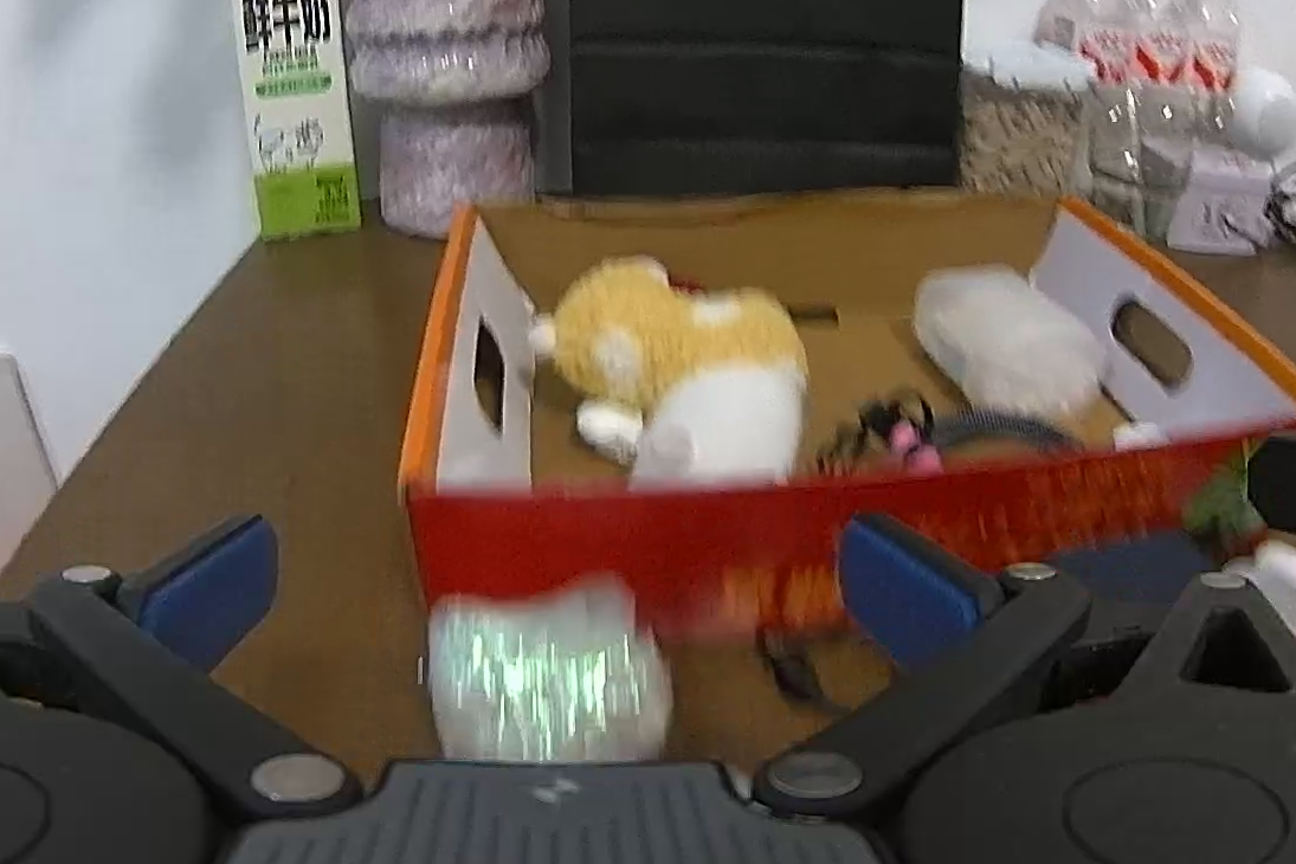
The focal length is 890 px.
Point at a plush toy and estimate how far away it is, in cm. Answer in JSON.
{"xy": [688, 384], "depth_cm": 32.6}
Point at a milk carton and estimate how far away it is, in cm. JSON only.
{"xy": [287, 14], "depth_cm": 55.2}
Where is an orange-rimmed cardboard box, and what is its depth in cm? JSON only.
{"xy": [517, 511], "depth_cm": 23.5}
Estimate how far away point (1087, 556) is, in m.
0.23
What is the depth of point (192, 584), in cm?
11.2
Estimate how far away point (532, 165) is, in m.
0.62
